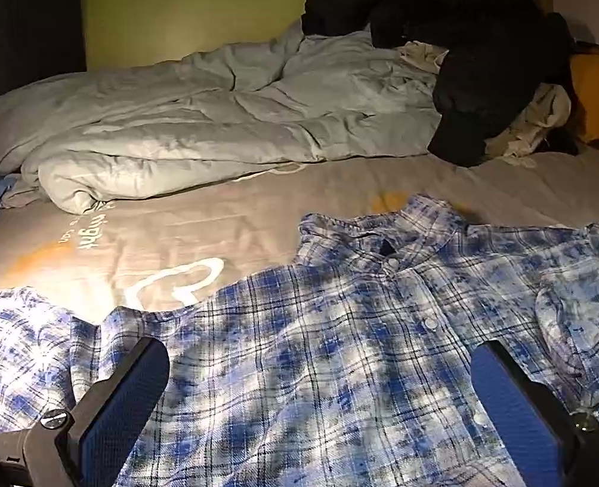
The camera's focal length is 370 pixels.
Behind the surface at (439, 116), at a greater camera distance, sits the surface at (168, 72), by 155 millimeters.
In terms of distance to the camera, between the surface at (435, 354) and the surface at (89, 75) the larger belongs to the surface at (89, 75).
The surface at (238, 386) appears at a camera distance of 260 millimeters.
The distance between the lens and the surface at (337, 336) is 298 millimeters.
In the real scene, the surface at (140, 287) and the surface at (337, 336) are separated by 246 millimeters, point to point.
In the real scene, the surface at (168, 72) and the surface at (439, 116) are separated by 668 millimeters, point to point.
